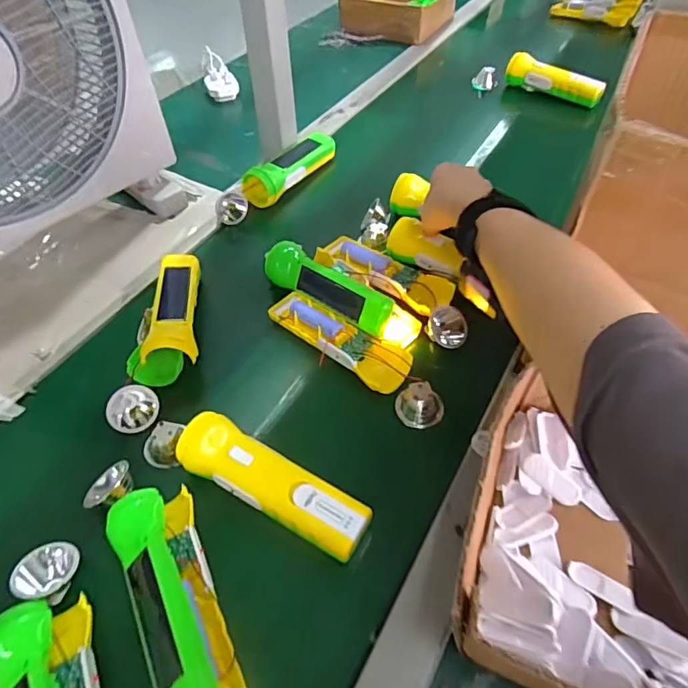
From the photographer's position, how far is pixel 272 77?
26.31 inches

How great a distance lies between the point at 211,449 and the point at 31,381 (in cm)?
23.3

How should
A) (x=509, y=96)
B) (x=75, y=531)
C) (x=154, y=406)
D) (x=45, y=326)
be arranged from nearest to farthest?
(x=75, y=531)
(x=154, y=406)
(x=45, y=326)
(x=509, y=96)

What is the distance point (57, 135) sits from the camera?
1.864 ft

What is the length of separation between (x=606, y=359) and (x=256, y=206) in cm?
56.0

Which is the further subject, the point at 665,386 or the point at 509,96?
the point at 509,96

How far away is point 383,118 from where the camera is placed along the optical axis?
2.851 feet

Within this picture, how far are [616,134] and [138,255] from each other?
0.540 m

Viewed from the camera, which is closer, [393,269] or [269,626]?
[269,626]

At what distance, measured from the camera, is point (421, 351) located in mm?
548

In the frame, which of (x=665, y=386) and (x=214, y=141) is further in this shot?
(x=214, y=141)

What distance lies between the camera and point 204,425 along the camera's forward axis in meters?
0.423

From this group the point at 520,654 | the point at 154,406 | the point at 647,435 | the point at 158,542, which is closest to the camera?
the point at 647,435

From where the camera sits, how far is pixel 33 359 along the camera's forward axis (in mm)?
529

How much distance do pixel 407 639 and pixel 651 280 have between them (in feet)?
1.365

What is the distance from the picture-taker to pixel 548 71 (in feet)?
2.900

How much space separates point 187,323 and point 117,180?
26.4 centimetres

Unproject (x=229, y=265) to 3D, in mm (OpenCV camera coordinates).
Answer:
(-142, -97, 636)

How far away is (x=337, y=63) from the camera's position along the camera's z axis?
1.017 m

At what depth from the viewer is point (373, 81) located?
950 mm

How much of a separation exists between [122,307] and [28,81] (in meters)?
0.241

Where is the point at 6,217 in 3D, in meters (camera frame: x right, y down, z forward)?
(-0.386, -0.145, 0.587)

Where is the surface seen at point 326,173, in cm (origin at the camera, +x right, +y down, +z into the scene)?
(-2.6, -25.4, 76.6)
